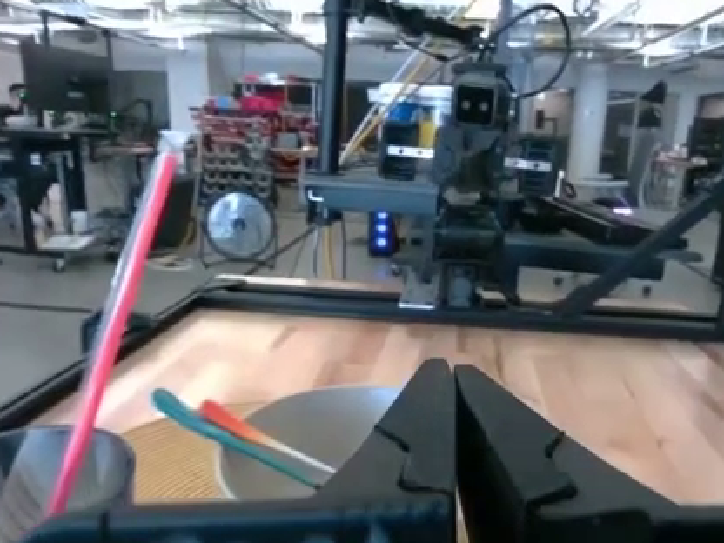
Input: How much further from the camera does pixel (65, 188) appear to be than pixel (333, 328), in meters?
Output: 3.33 m
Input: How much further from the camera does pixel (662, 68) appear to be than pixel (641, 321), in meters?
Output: 2.68 m
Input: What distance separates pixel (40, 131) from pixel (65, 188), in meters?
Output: 0.39 m
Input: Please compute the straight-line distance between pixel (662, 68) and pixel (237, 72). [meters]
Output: 2.91 m
